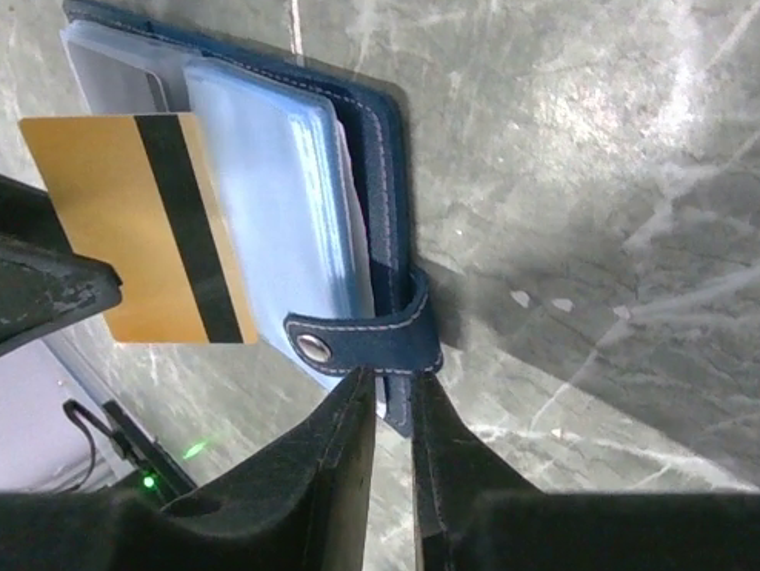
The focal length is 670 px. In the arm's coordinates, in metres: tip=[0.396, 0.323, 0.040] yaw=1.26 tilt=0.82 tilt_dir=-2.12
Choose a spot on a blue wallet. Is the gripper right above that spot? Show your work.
Blue wallet: at (388, 342)
Going straight down, the gripper lands at: (464, 331)
Offset right in the picture ≈ -0.011 m
Offset up in the picture ≈ -0.001 m
Picture right, in the arm's axes = (cos(yaw), sin(yaw)) = (cos(1.26), sin(1.26)) = (0.306, 0.952)
Picture up, in the arm's axes = (-sin(yaw), cos(yaw)) = (-0.952, 0.306)
Move = offset right × picture right + offset up × picture up = -0.011 × (0.306, 0.952) + (-0.001) × (-0.952, 0.306) = (-0.002, -0.011) m
Goal = tip + move = (0.396, 0.323) + (-0.002, -0.011) = (0.394, 0.312) m
Distance to move = √((-0.002)² + (-0.011)²) = 0.011 m
Lined up (within 0.02 m)? 0.011 < 0.02, so yes
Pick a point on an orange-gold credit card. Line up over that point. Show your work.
Orange-gold credit card: at (120, 162)
Going straight down, the gripper lands at: (464, 331)
Offset right in the picture ≈ -0.104 m
Offset up in the picture ≈ 0.018 m
Picture right, in the arm's axes = (cos(yaw), sin(yaw)) = (cos(1.26), sin(1.26)) = (0.306, 0.952)
Picture up, in the arm's axes = (-sin(yaw), cos(yaw)) = (-0.952, 0.306)
Move = offset right × picture right + offset up × picture up = -0.104 × (0.306, 0.952) + 0.018 × (-0.952, 0.306) = (-0.049, -0.093) m
Goal = tip + move = (0.396, 0.323) + (-0.049, -0.093) = (0.347, 0.230) m
Distance to move = √((-0.049)² + (-0.093)²) = 0.105 m
Lined up to begin with (within 0.02 m)? 0.105 ≥ 0.02, so no
